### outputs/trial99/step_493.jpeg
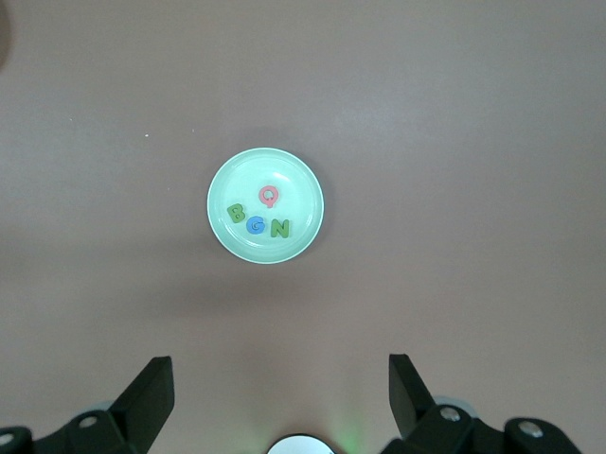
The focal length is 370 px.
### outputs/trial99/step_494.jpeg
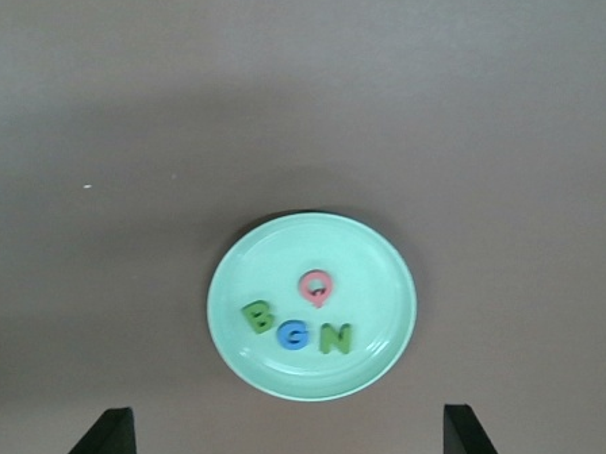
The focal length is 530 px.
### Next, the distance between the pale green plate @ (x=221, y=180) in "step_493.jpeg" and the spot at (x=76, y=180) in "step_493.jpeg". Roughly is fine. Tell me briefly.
About 10 in.

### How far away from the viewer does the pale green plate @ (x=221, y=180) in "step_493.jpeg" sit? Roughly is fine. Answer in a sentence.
Its depth is about 25 in.

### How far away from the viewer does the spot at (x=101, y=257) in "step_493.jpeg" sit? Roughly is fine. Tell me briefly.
26 in from the camera.

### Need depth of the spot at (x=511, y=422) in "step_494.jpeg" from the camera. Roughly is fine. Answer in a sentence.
The spot at (x=511, y=422) in "step_494.jpeg" sits about 22 in away.

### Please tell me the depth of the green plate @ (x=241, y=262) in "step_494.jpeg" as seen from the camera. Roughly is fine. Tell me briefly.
About 20 in.

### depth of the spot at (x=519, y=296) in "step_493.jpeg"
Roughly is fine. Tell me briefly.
Approximately 26 in.

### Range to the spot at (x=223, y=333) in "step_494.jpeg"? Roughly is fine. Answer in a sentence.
The depth is 20 in.

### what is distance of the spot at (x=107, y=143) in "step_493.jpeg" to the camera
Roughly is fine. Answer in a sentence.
It's about 25 in away.

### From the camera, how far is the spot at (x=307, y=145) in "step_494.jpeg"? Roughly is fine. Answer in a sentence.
That's 19 in.

